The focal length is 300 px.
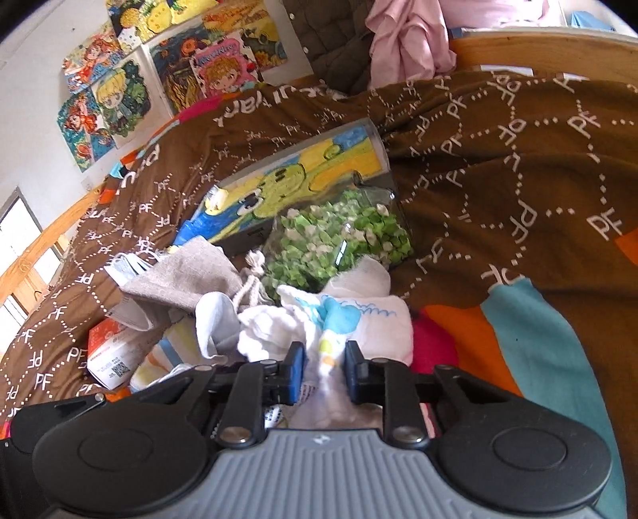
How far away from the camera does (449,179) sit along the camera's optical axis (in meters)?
0.286

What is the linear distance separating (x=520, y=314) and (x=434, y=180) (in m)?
0.216

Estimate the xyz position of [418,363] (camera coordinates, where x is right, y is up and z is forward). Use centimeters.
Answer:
(6.1, -5.5, 17.7)

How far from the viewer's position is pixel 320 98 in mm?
607

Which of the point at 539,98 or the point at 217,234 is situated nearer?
the point at 539,98

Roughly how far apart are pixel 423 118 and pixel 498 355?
13.49 inches

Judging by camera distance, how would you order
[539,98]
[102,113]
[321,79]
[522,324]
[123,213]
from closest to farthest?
[522,324] → [539,98] → [123,213] → [321,79] → [102,113]

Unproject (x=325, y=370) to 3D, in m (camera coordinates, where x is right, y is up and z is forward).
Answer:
(0.001, -0.039, 0.121)

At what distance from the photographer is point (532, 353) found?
13.0 centimetres

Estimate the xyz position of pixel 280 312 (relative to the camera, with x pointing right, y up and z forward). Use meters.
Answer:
(-0.022, -0.018, 0.151)

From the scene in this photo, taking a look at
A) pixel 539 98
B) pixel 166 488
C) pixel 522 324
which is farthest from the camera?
pixel 539 98

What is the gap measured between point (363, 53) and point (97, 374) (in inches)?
33.75

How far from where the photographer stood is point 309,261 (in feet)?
0.858

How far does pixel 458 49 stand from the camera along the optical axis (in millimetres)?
371

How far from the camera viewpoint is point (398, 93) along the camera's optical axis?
0.439 metres

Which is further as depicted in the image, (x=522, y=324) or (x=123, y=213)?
(x=123, y=213)

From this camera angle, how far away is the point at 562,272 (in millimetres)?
139

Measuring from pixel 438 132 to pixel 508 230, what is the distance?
0.619 ft

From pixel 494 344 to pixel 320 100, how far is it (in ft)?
2.117

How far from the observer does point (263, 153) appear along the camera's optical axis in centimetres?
60.7

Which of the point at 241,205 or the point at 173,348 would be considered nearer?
the point at 173,348

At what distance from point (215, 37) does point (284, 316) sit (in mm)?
1283

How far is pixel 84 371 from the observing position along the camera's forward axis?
0.897ft
